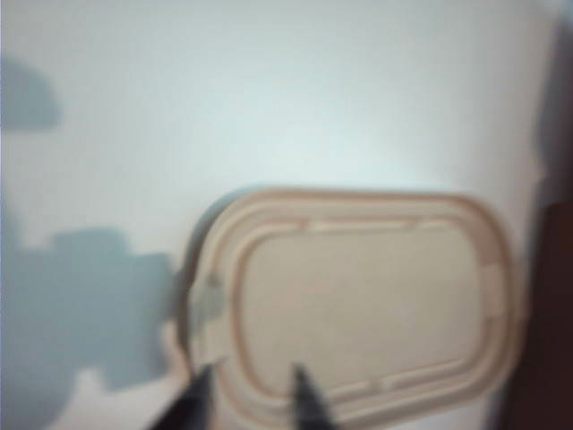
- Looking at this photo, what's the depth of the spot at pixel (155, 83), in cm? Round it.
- 19 cm
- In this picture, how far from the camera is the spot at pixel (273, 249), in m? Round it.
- 0.20 m
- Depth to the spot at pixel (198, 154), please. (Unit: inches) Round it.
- 8 in
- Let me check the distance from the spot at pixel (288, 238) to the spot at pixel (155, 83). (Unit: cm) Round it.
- 10 cm
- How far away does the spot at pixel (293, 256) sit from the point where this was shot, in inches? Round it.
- 8 in
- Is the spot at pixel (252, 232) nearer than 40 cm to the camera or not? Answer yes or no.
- yes
